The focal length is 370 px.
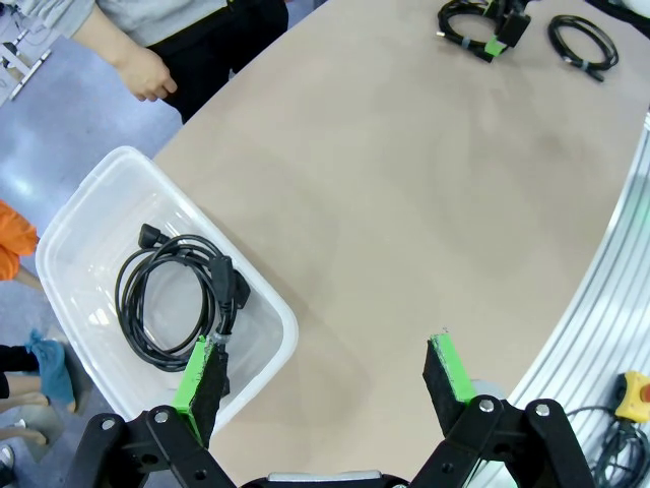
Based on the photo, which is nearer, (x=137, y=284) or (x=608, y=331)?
(x=137, y=284)

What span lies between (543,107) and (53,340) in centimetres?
205.7

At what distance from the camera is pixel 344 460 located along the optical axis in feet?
1.279

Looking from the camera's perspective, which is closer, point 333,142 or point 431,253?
point 431,253

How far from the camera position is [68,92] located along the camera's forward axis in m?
1.831

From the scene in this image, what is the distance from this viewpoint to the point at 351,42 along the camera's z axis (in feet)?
1.759

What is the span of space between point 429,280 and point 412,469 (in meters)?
0.232

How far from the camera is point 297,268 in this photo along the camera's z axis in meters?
0.454

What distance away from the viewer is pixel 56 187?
1656 mm

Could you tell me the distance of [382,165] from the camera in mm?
475

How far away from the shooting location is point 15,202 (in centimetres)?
168.9

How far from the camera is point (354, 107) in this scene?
50.2cm

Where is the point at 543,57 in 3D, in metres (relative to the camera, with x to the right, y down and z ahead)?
(0.382, -0.336, 0.496)

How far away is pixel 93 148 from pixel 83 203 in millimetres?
1655

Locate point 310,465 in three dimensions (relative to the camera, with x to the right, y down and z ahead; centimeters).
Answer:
(-1.6, 25.7, 39.2)

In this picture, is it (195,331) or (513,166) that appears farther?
(513,166)

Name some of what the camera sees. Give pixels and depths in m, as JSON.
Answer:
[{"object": "bin", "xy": [89, 266], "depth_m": 0.459}]

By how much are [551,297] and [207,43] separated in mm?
759
